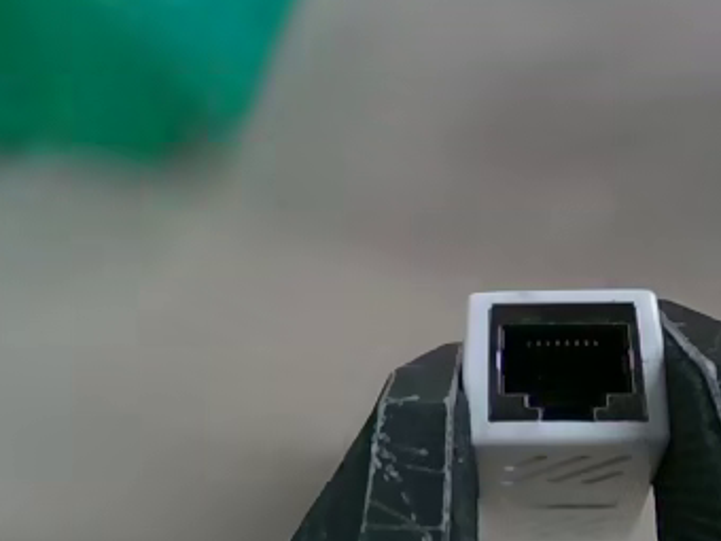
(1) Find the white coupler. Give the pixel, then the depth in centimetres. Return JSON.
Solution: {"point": [565, 416], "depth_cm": 8}
